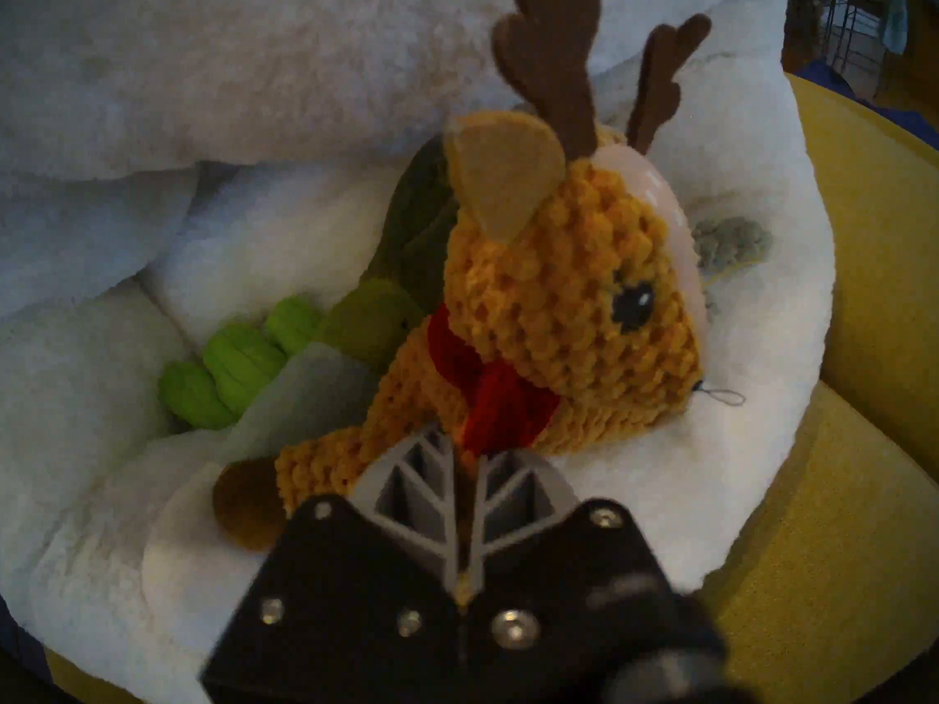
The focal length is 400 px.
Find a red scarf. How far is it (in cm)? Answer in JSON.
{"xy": [512, 412], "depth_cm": 10.2}
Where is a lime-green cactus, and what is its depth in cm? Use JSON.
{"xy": [186, 383], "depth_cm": 19.4}
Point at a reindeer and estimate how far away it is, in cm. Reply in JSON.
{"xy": [564, 337], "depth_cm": 8.9}
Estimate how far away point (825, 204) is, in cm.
36.6
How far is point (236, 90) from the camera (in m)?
0.10
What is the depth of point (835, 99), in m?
0.55
